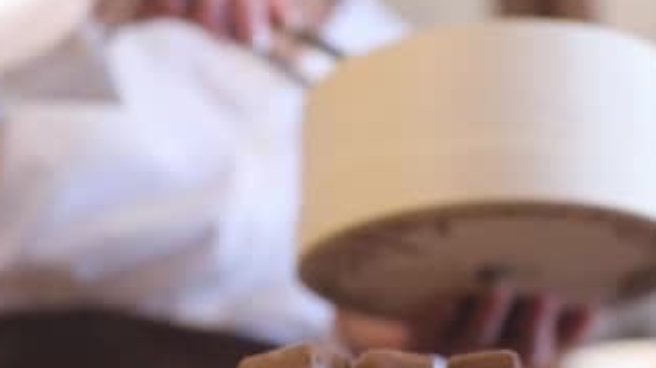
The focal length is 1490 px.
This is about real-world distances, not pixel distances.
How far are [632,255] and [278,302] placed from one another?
0.37 metres

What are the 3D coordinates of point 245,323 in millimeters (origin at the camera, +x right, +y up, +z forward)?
(-66, -111, 1184)

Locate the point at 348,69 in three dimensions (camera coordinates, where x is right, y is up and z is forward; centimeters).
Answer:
(1, 7, 93)

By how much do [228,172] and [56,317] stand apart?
20 cm

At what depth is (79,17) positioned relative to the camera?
3.06 feet

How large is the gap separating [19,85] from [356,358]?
49 centimetres

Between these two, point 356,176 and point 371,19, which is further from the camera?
point 371,19

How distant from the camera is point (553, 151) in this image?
84cm

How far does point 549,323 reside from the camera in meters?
1.03

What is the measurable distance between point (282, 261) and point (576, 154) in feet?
1.48

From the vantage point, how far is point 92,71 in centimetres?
93

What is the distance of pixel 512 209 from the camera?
2.74 feet

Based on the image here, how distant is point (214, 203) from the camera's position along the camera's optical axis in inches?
47.9

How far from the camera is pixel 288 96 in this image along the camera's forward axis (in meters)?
1.34

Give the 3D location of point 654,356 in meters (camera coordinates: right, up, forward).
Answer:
(0.44, -0.23, 2.03)

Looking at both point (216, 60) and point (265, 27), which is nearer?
point (265, 27)

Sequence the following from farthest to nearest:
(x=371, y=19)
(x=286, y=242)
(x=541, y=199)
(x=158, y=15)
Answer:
(x=371, y=19) → (x=286, y=242) → (x=158, y=15) → (x=541, y=199)

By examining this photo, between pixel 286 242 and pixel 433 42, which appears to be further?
pixel 286 242

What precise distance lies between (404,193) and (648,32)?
160 centimetres

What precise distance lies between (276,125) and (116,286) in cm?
23

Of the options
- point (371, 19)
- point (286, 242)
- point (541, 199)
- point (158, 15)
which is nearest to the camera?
point (541, 199)

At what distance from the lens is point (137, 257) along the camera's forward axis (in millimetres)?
1179

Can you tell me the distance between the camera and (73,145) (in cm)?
122
